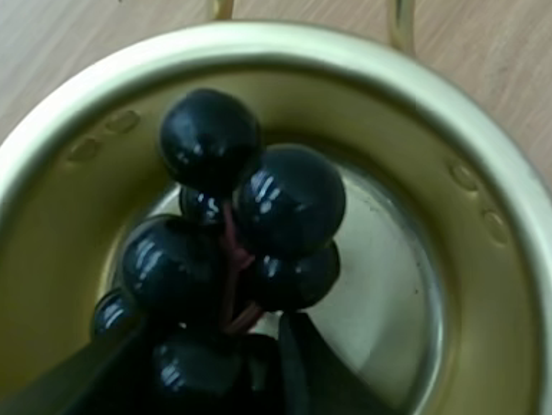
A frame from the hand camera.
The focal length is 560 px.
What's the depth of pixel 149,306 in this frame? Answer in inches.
I'd say 4.3 inches.
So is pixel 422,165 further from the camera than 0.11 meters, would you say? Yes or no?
yes
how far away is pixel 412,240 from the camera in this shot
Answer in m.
Looks like 0.202 meters.
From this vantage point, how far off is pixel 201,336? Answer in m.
0.107 meters, roughly.
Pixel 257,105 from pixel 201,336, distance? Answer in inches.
Looks like 3.3 inches.
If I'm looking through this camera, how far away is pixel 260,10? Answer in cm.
Roughly 22.2 centimeters from the viewpoint.
